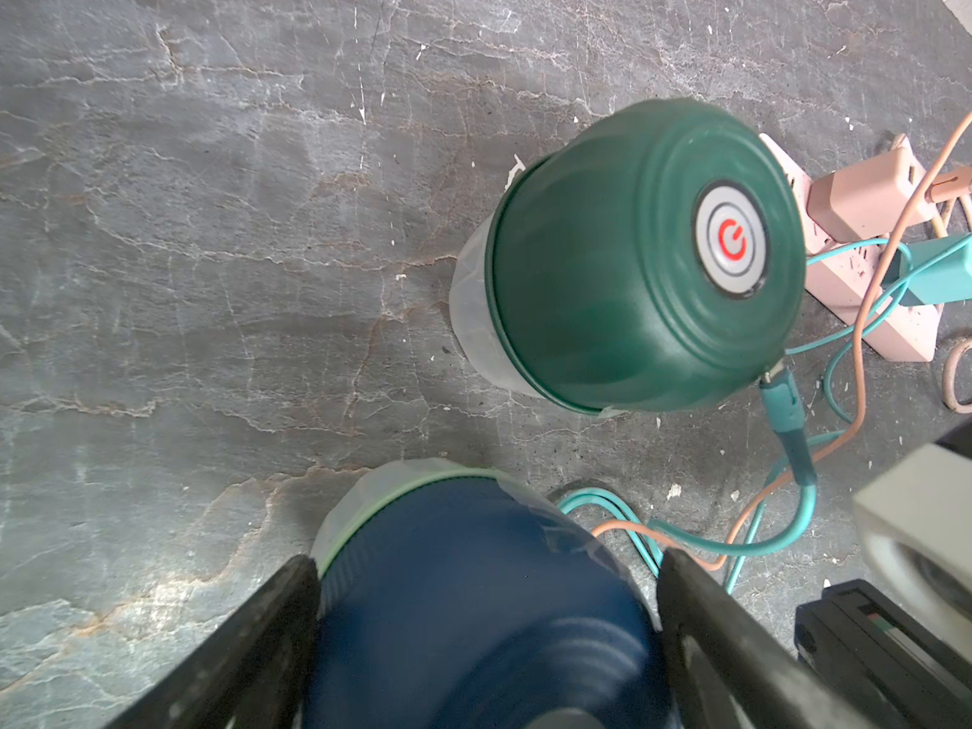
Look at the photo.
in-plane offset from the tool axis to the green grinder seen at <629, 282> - 34 millimeters to the right, 57 millimeters up
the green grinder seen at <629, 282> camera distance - 97 millimeters
